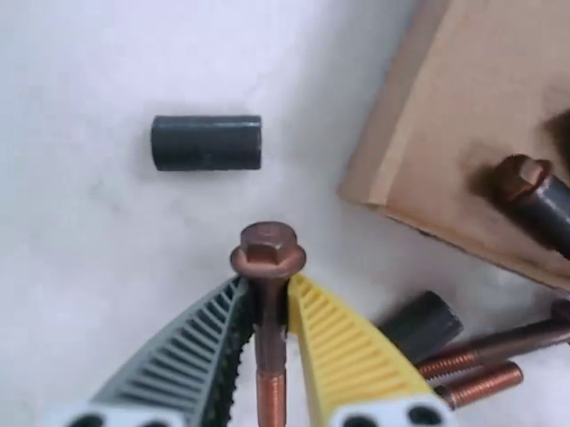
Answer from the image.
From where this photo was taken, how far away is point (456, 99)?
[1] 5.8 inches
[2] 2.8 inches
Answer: 1
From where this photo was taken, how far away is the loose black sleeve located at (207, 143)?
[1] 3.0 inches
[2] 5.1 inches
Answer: 2
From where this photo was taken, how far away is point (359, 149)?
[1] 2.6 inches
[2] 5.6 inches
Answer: 2
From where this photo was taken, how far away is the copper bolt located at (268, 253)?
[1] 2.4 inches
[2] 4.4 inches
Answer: 2
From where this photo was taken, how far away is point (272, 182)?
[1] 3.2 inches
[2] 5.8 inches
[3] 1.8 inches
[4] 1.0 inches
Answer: 2
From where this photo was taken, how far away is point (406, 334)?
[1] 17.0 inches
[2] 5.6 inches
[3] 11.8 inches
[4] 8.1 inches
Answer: 2
